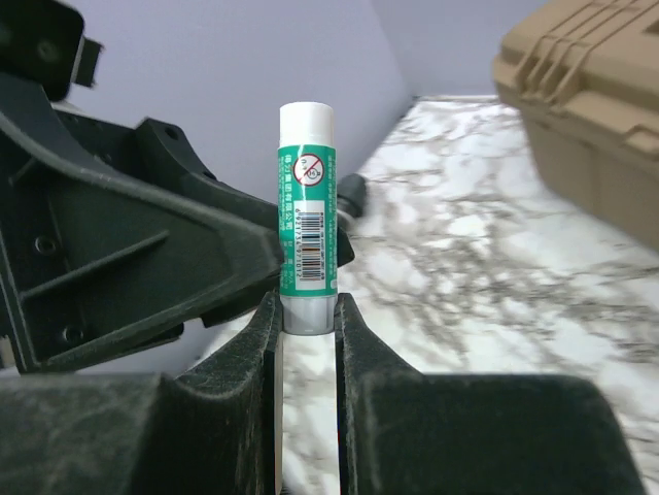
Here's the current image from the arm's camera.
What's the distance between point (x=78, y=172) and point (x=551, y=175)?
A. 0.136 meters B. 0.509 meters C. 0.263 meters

B

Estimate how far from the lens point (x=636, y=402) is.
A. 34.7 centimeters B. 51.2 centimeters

A

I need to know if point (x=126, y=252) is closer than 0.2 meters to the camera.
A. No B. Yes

B

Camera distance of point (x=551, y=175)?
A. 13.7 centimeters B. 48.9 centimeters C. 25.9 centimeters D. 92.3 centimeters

B

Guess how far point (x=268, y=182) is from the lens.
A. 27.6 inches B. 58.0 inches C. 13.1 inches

A

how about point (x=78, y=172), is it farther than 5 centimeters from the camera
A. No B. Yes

B

